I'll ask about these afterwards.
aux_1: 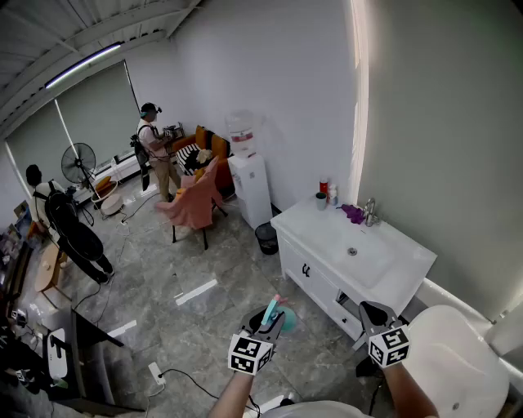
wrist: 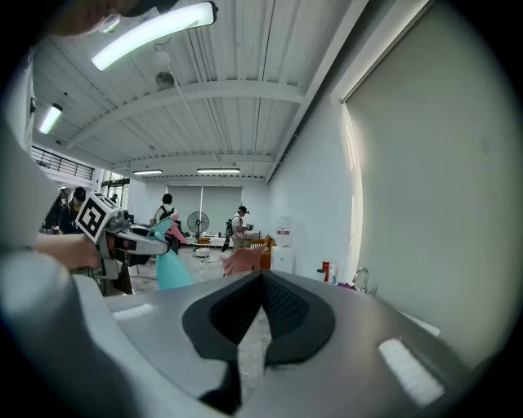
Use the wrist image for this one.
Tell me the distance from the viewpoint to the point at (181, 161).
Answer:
About 2.83 meters.
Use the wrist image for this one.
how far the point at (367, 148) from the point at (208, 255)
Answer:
About 4.32 meters.
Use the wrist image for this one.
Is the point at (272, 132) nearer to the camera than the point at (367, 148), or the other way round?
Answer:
The point at (367, 148).
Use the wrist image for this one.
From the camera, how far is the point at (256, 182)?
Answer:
About 4.48 meters.
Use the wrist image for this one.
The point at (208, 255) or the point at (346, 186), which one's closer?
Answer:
The point at (346, 186).
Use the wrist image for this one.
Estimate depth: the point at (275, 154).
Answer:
About 3.00 meters.
